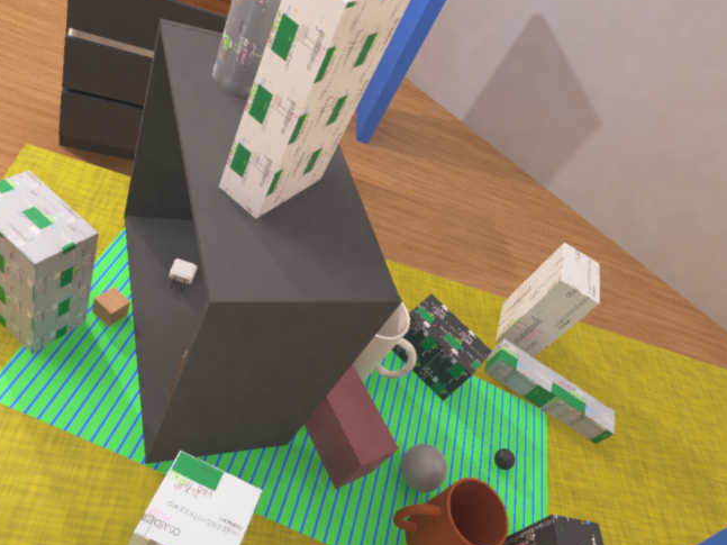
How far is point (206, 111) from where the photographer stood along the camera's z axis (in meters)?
0.516

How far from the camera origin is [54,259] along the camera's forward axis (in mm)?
522

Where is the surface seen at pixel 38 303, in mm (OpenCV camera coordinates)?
(-315, 31, 552)

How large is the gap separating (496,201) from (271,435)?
8.034ft

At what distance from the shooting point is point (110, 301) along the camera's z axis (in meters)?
0.657

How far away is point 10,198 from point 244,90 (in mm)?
241

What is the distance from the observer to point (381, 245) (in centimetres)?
230.4

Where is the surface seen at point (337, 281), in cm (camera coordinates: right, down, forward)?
(-2.0, 0.7, 45.3)

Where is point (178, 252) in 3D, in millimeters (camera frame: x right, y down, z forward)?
(-250, -27, 769)

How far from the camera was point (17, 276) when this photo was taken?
53.6 cm

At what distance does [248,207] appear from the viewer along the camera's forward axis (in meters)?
0.455

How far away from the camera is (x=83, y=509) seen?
21.32 inches

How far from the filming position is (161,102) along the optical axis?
646 mm

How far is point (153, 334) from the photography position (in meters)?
0.678

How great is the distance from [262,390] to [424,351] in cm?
31.8
